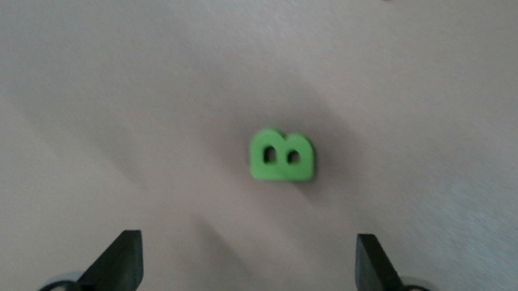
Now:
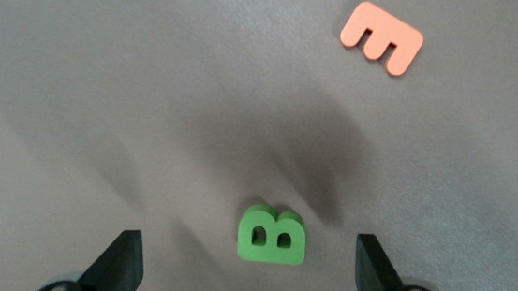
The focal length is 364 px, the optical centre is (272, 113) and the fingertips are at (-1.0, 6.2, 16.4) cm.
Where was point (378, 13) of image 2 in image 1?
out of view
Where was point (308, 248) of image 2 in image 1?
[317, 165]
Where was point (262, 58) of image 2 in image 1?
out of view
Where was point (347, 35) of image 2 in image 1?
out of view
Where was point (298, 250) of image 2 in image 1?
[307, 166]
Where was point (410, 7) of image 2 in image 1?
out of view
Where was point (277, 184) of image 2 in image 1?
[284, 109]
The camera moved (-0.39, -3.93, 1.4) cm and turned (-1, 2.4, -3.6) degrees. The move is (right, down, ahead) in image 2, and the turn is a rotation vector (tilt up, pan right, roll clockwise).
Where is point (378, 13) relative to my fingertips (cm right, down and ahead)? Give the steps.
Same point in image 1: out of view, so can't triangulate
Depth by eye ≈ 15.2 cm
Right of the camera = (x − centre x) × depth ÷ focal length = (378 − 272) × 15.2 ÷ 364 = 4.4 cm
Down from the camera = (y − centre y) × depth ÷ focal length = (13 − 113) × 15.2 ÷ 364 = -4.2 cm
From the fingertips = (right, down, depth) − fingertips = (4.4, -4.2, 15.2) − (-1.0, 6.2, 16.4) = (5.4, -10.4, -1.2) cm
Is that point where the fingertips would close? no
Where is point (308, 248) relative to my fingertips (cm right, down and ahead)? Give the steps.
Same point in image 1: (317, 165)
Lens distortion: small
Without the rotation = (317, 165) rotated by (1, -2.4, 3.6) degrees = (298, 161)
Parallax in y = 161 − 248 = -87 px
Pixels from centre = 161 − 113 = 48 px
Depth = (focal length × move down − pixels from centre × move ahead) ÷ parallax = (364 × (-3.93) − 48 × 1.4) ÷ (-87) = (-1430.52 − 67.2) ÷ (-87) = -1497.72 ÷ (-87) = 17.2 cm
Right of the camera = (x − centre x) × depth ÷ focal length = (308 − 272) × 17.2 ÷ 364 = 1.7 cm
Down from the camera = (y − centre y) × depth ÷ focal length = (248 − 113) × 17.2 ÷ 364 = 6.4 cm
From the fingertips = (right, down, depth) − fingertips = (1.7, 6.4, 17.2) − (-1.0, 6.2, 16.4) = (2.7, 0.2, 0.8) cm
Is that point where the fingertips would close? maybe
